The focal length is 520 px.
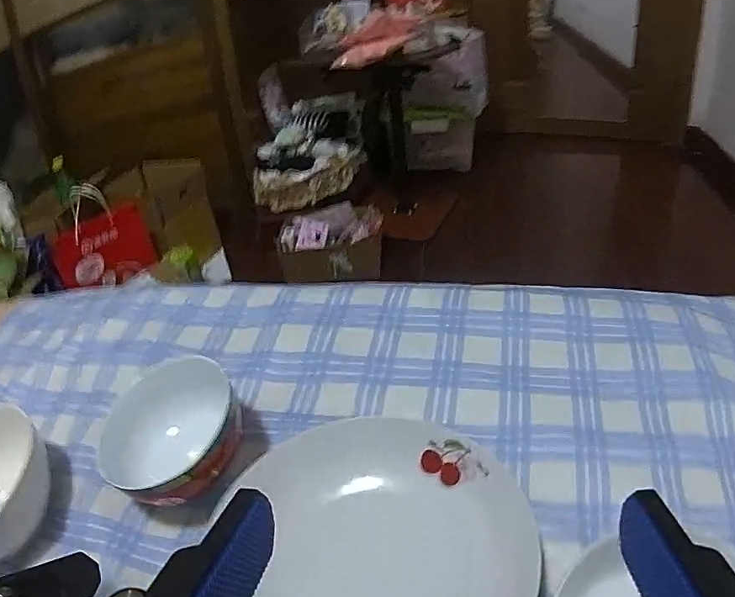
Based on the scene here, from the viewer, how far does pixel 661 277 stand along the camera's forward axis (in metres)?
1.15

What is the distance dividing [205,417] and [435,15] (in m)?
1.47

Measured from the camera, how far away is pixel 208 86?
1311 mm

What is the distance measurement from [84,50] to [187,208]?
2.287ft

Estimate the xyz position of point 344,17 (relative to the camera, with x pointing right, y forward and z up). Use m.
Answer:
(-0.079, 1.146, 0.693)

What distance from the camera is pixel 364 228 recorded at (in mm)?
1195

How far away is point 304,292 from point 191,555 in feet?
1.26

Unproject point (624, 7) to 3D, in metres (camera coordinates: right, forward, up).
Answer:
(0.866, 1.497, 1.089)

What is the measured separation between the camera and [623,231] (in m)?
1.32

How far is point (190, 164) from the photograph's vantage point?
49.66 inches

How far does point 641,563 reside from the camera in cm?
8.5

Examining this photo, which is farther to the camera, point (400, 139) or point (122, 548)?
point (400, 139)

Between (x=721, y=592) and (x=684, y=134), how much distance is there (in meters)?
2.14

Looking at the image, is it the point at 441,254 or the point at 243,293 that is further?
the point at 441,254

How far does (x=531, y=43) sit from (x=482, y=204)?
0.71 metres

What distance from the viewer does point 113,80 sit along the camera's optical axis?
1354 mm

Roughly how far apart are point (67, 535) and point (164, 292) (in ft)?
0.89

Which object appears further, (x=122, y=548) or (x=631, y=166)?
(x=631, y=166)

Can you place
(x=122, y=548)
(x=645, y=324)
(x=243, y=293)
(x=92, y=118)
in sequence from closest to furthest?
(x=122, y=548), (x=645, y=324), (x=243, y=293), (x=92, y=118)

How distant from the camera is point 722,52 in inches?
55.19

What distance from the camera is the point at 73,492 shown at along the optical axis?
33.2 cm

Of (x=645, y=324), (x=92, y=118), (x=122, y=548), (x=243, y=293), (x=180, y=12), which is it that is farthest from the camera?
(x=92, y=118)

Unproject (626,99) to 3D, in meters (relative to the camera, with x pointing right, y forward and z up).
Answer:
(0.958, 1.721, 0.800)
